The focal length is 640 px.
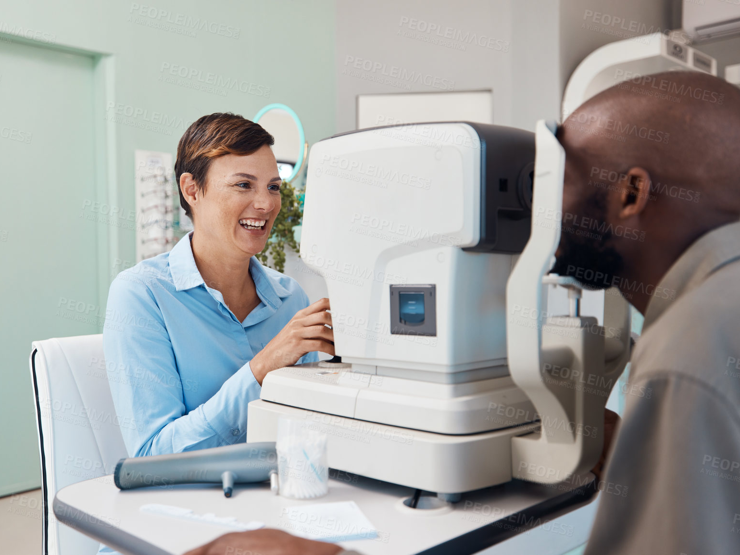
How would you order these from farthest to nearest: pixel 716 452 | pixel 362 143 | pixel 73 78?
pixel 73 78 > pixel 362 143 > pixel 716 452

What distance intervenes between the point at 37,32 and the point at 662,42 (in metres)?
2.54

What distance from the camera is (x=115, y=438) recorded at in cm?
132

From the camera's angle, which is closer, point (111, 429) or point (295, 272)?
point (111, 429)

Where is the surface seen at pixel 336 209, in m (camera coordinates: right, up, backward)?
(-0.05, 0.10, -0.98)

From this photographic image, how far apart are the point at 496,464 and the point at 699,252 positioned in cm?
40

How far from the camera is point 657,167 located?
64cm

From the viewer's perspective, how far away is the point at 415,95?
3269mm

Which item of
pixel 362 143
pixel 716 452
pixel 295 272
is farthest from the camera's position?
pixel 295 272

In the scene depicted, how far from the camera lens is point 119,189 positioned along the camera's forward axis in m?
3.03

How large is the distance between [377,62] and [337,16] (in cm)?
47

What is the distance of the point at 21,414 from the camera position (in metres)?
2.81

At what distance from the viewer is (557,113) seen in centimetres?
271

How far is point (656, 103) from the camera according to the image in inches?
26.2

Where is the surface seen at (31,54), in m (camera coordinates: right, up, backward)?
(-1.50, 0.99, -2.81)

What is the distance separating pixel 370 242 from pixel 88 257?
2.50 m

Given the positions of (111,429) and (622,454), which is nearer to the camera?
(622,454)

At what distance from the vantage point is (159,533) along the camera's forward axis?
78 cm

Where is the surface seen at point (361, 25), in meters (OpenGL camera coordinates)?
(-0.05, 1.37, -3.50)

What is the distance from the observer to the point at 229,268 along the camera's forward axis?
1.50 metres

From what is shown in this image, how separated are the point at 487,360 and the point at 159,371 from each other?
667 mm

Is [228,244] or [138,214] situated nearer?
[228,244]

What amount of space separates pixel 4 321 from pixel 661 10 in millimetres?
3355
